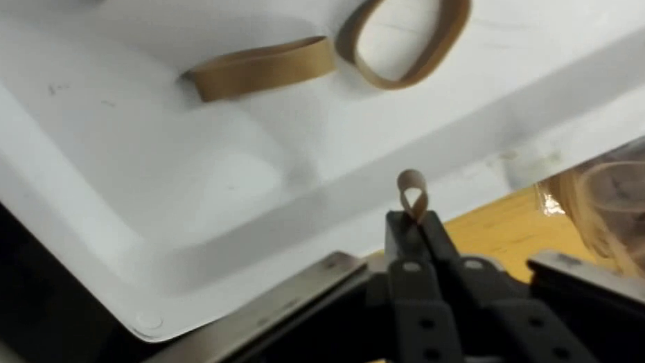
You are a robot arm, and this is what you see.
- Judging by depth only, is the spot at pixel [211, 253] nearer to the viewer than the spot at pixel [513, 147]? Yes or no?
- No
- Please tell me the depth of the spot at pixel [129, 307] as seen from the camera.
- 27.0 centimeters
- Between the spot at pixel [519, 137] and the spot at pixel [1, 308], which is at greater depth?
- The spot at pixel [1, 308]
